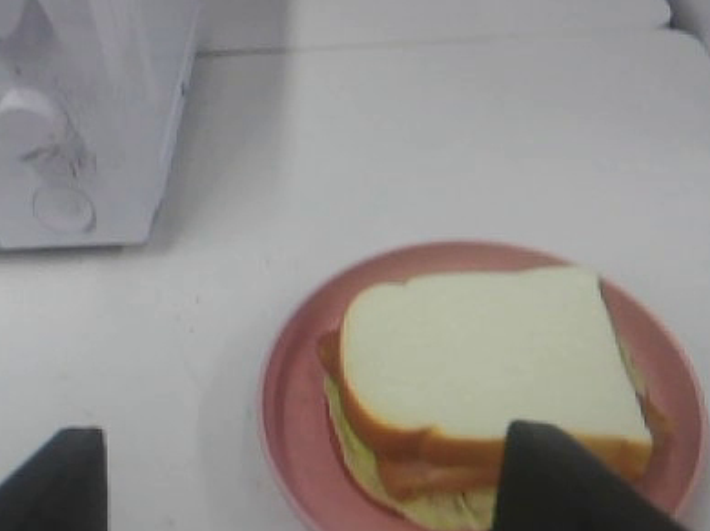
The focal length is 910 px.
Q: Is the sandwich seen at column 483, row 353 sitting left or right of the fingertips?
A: Right.
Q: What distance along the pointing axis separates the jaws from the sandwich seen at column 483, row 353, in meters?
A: 0.277 m.
